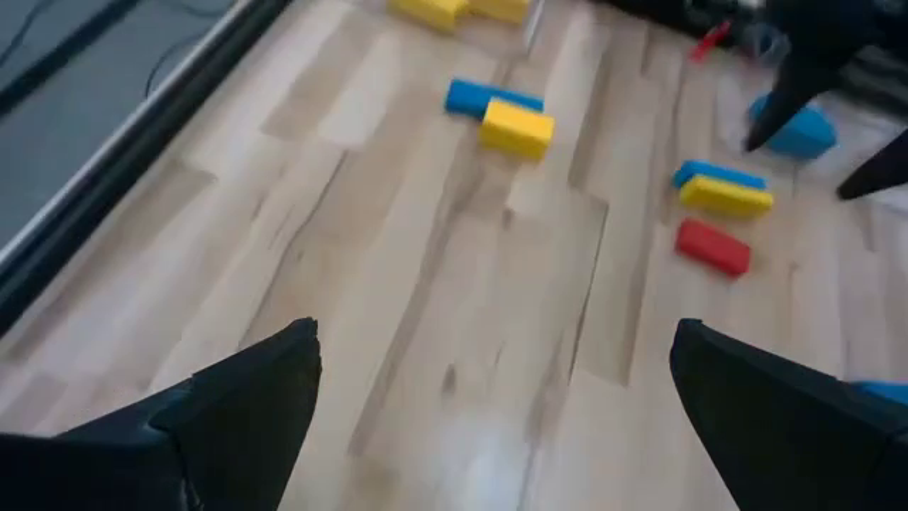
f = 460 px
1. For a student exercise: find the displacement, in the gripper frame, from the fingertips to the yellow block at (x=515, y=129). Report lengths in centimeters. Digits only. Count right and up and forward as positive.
+3.8, +2.6, +31.3
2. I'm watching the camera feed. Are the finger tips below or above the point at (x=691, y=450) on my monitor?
above
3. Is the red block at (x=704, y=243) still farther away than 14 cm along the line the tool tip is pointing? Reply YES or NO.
YES
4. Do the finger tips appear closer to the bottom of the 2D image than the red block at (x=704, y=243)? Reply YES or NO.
YES
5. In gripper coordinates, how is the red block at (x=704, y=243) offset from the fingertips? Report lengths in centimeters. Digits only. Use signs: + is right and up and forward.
+20.2, -6.6, +28.0
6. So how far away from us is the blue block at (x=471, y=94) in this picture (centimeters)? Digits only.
42.4
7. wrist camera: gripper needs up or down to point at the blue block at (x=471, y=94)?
up
